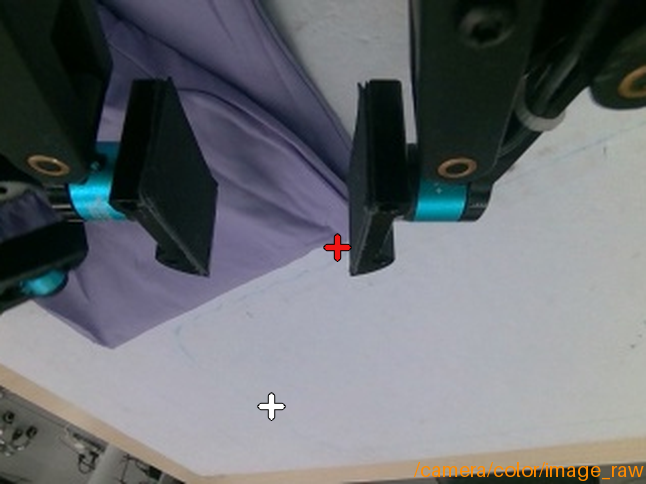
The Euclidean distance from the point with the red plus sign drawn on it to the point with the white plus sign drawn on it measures 178mm.
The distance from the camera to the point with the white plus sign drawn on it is 321mm.
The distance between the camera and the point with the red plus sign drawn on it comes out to 197mm.
